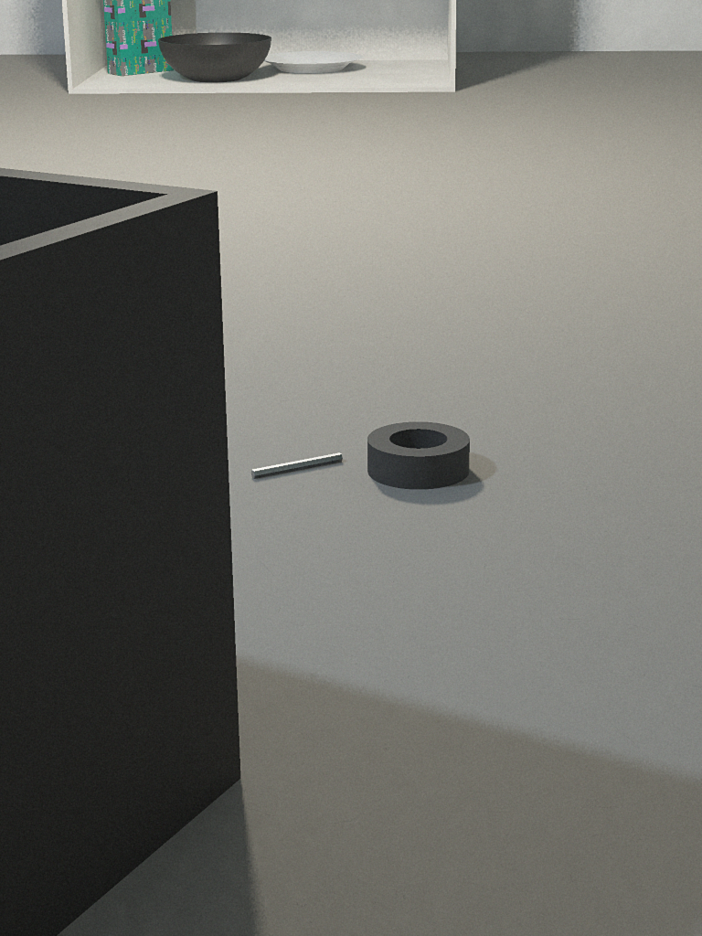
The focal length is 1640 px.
**So is the spot at [189, 378] further from the camera than 400 mm, would you say?**
yes

**So is the spot at [168, 646] further from the camera than 270 mm, would you say?**
yes

**So is the spot at [336, 48] further from the camera than 1100 mm, would you say?**
yes

**So is the spot at [77, 427] further from the camera than 1000 mm, would you say?**
no

